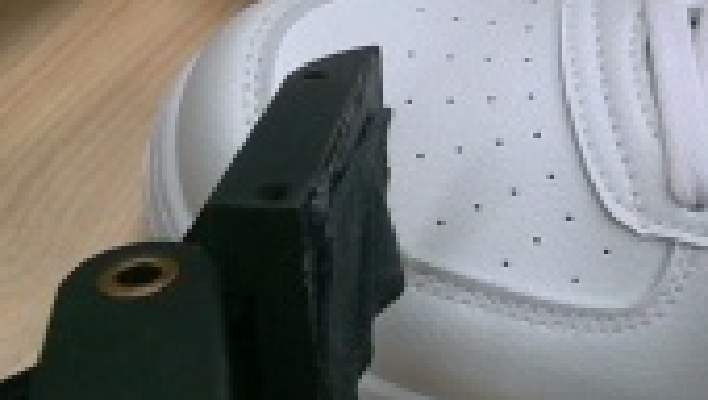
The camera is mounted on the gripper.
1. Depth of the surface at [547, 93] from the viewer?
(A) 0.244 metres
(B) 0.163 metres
(B) 0.163 metres
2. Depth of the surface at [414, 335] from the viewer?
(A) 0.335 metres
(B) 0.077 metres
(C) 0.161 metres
(C) 0.161 metres
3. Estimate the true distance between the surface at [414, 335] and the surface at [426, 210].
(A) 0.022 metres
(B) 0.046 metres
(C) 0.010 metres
(A) 0.022 metres
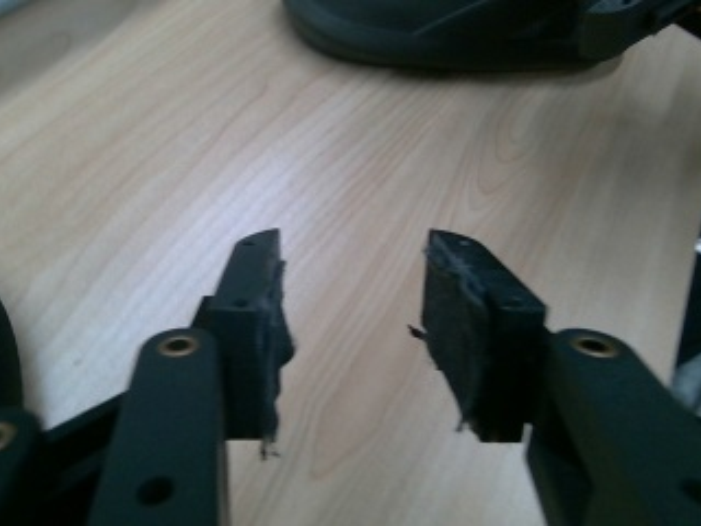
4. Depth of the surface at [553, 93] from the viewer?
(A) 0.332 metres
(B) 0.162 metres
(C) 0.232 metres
(A) 0.332 metres
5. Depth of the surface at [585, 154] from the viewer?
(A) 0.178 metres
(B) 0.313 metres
(B) 0.313 metres
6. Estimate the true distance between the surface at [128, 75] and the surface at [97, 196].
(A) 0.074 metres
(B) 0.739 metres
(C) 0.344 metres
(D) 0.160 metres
(A) 0.074 metres
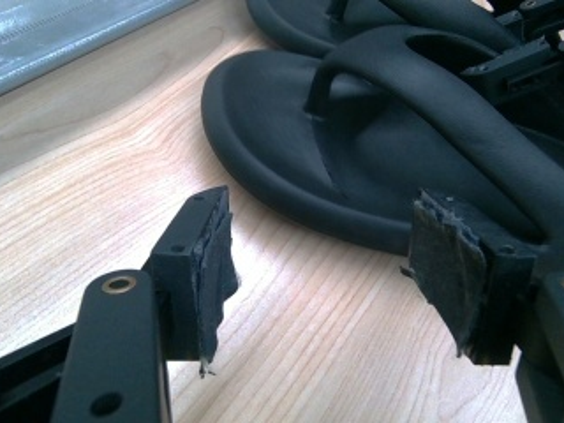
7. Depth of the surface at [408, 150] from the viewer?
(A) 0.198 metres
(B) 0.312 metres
(A) 0.198 metres
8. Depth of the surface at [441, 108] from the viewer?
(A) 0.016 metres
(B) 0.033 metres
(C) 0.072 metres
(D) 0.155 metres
(D) 0.155 metres
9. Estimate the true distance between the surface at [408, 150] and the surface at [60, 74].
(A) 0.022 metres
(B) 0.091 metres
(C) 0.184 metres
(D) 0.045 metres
(C) 0.184 metres
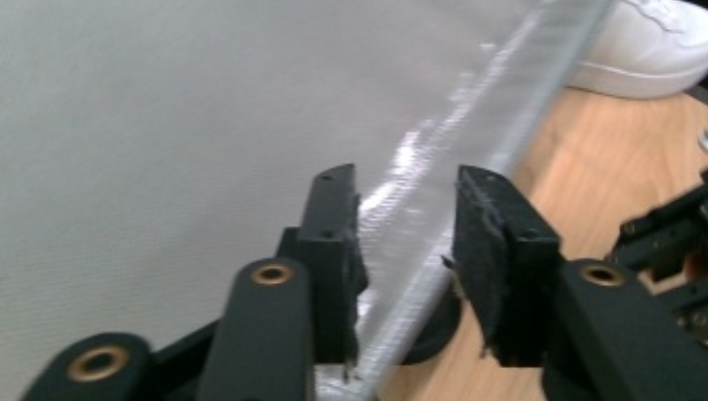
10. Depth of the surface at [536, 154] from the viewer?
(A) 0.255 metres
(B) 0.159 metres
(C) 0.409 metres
(C) 0.409 metres
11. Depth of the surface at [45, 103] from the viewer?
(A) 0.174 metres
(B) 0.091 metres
(A) 0.174 metres
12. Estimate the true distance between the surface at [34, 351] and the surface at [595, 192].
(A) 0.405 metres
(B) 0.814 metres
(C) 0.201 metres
(A) 0.405 metres
